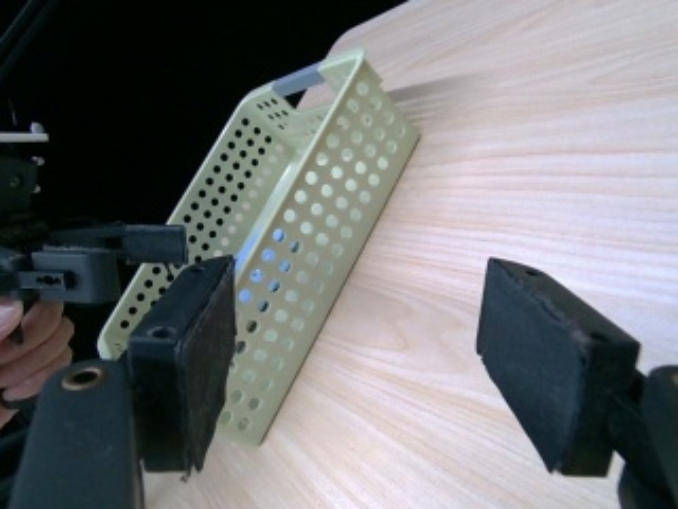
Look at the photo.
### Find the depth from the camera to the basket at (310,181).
0.312 meters

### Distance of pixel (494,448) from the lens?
0.208 meters

